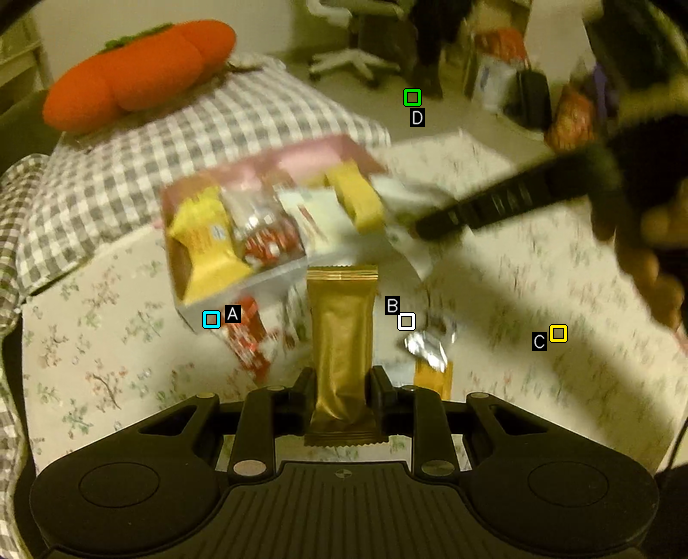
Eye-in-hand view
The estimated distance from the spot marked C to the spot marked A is 351 mm.
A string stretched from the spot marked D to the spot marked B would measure 1605 mm.
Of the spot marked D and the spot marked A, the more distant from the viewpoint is the spot marked D.
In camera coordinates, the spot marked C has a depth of 290 mm.
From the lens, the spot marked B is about 293 mm away.
